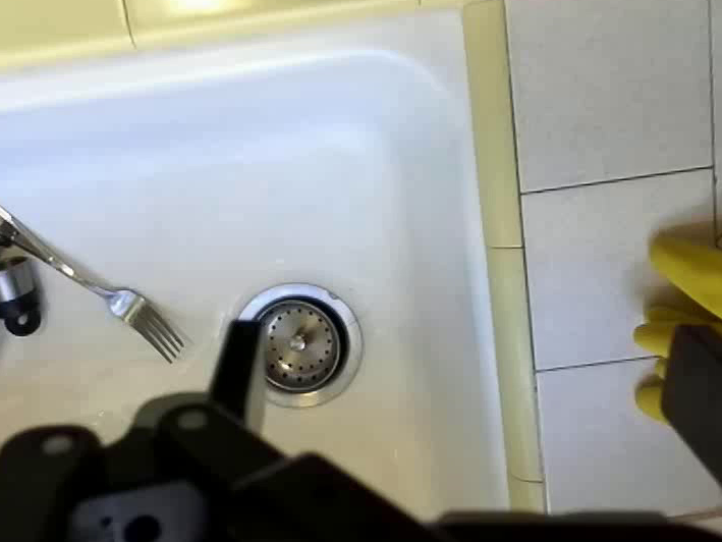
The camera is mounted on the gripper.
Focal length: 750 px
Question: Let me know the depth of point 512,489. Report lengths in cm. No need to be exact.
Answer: 48cm

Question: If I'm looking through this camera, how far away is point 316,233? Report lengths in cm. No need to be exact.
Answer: 60cm

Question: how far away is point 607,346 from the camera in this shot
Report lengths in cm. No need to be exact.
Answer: 44cm

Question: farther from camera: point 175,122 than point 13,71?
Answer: yep

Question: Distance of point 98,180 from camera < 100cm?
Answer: yep

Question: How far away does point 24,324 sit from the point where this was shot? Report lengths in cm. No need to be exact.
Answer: 58cm

